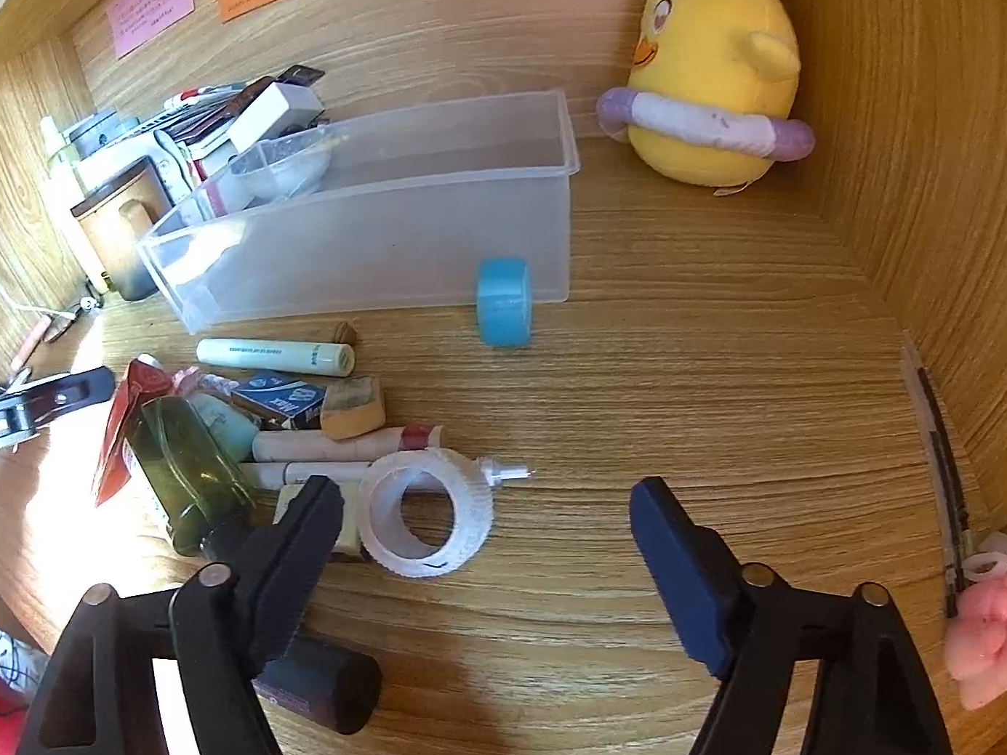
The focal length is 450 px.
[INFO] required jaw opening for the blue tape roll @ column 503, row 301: 2 centimetres.
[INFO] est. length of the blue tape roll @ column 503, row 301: 4 centimetres.
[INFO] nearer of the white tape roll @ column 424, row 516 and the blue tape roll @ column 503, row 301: The white tape roll.
